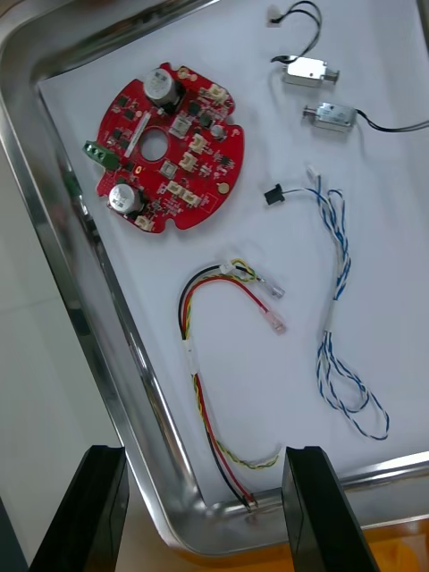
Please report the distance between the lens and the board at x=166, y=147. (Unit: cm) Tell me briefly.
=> Roughly 20.7 cm.
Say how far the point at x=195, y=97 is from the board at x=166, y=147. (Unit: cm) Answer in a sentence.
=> I'd say 3.1 cm.
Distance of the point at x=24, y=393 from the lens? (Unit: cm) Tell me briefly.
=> 25.6 cm, roughly.
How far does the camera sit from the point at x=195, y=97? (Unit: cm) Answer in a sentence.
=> Its depth is about 19.5 cm.
